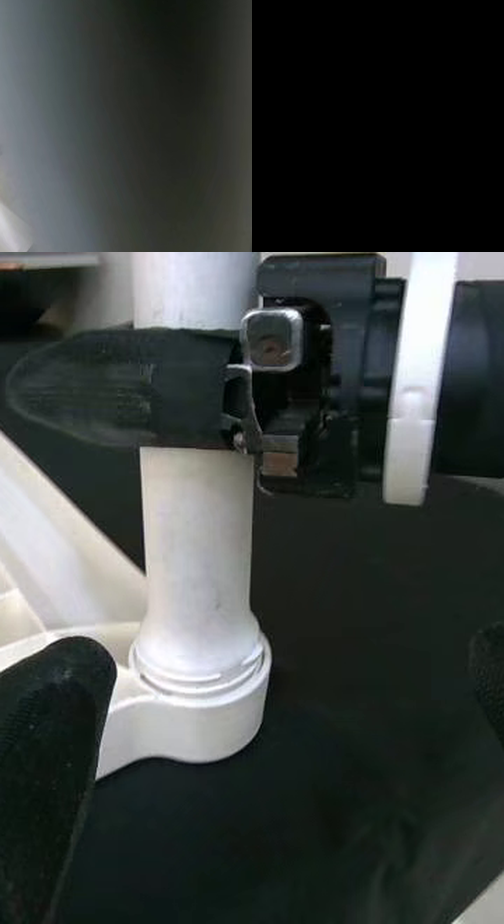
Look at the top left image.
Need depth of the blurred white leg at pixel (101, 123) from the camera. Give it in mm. 63 mm
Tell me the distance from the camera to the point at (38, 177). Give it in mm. 76 mm
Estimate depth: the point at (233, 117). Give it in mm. 69 mm
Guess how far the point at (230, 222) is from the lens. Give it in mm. 84 mm
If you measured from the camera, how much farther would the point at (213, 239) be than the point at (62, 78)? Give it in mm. 22 mm
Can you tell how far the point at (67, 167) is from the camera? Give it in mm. 71 mm
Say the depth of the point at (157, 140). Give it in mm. 65 mm
